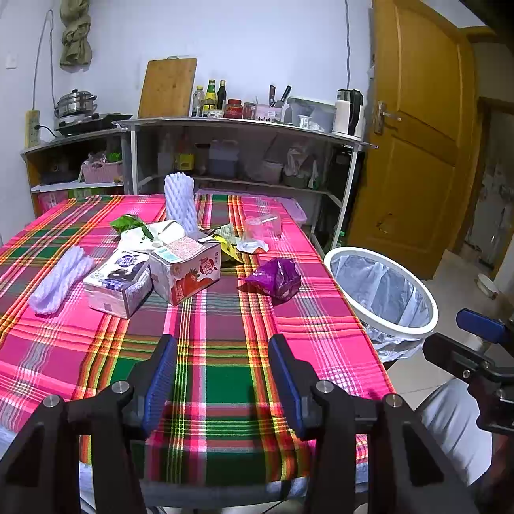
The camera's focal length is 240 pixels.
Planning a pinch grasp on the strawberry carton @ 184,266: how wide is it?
8.0 cm
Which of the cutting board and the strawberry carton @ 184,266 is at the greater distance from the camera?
the cutting board
